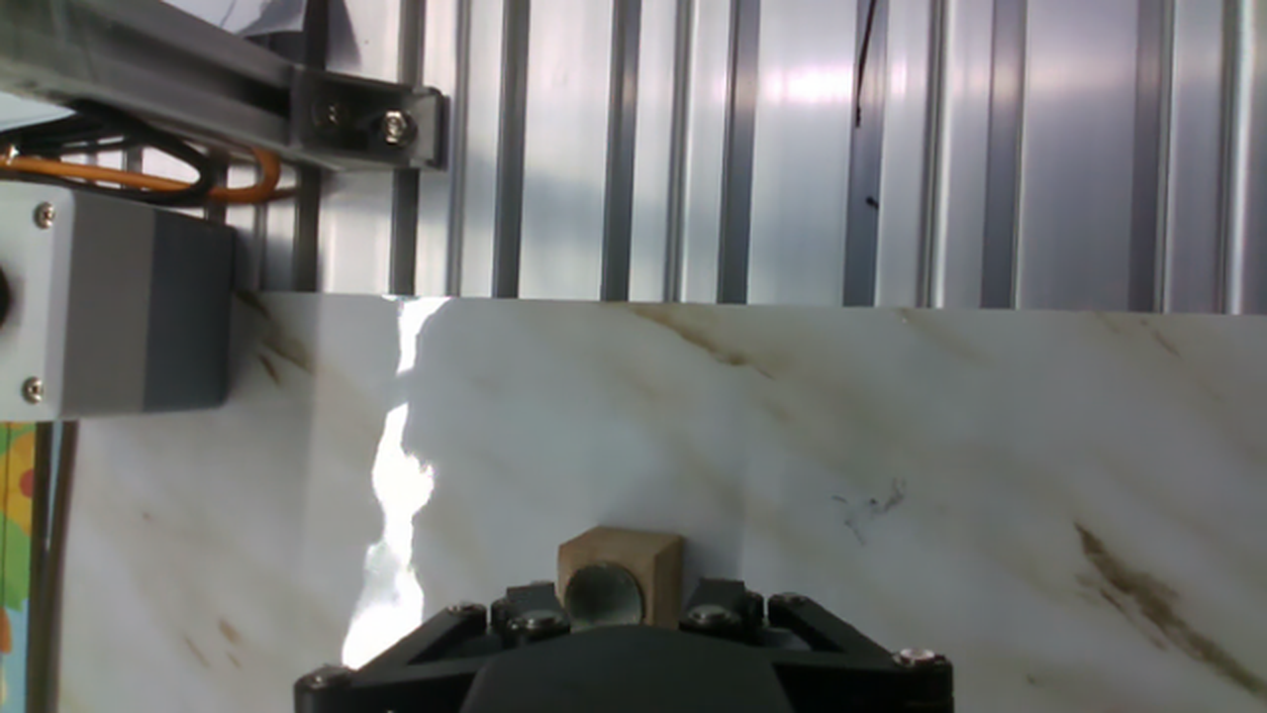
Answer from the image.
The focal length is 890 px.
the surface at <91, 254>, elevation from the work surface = 7 cm.
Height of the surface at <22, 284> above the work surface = 8 cm.
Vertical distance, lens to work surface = 29 cm.
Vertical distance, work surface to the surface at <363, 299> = 0 cm.
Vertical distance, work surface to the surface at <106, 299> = 6 cm.
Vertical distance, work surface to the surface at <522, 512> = 0 cm.
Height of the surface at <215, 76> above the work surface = 7 cm.
